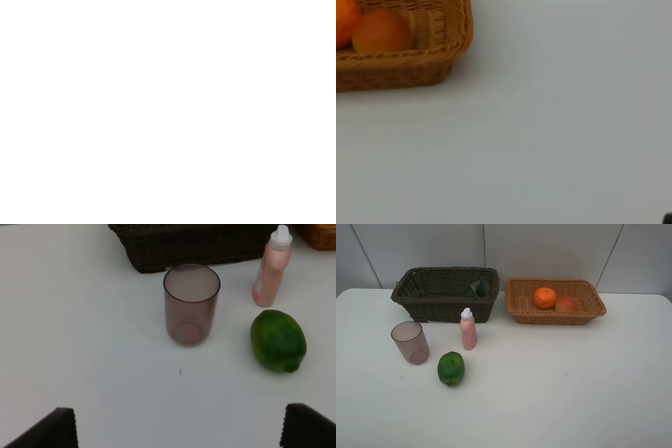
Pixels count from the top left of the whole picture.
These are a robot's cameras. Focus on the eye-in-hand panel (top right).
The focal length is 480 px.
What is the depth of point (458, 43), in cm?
49.3
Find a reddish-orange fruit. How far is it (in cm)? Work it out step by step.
Position in the image: (383, 31)
Edges: (353, 31), (411, 31)
Apparent size = 411 - 353 = 58 px
Real size: about 6.5 cm
Distance from the camera = focal length * real size / apparent size = 480 * 6.5 / 58 = 53.8 cm
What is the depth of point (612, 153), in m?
0.47
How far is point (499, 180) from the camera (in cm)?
45.6
